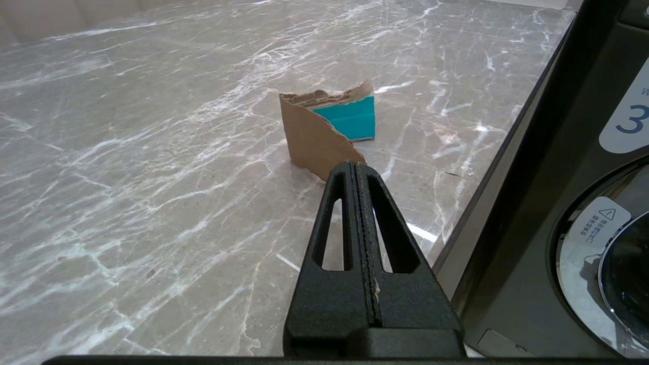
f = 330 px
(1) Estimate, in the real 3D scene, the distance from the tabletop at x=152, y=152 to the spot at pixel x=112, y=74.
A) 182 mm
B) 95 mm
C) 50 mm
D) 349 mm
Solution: A
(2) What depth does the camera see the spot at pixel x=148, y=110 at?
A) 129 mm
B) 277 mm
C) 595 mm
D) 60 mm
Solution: B
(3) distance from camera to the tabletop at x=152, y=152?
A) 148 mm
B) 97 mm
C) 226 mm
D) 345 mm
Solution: C
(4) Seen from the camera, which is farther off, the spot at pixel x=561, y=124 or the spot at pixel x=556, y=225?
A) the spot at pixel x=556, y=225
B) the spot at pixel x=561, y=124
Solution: A
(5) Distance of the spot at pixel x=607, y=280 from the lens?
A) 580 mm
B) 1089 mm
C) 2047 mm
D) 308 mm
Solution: A
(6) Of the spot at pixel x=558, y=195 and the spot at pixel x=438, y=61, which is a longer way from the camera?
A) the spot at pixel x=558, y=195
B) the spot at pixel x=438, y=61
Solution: A
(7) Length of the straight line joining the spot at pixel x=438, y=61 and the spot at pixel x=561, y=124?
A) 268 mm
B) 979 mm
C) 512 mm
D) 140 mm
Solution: A
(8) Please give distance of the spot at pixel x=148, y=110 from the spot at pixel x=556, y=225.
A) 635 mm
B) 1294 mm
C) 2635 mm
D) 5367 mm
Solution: A
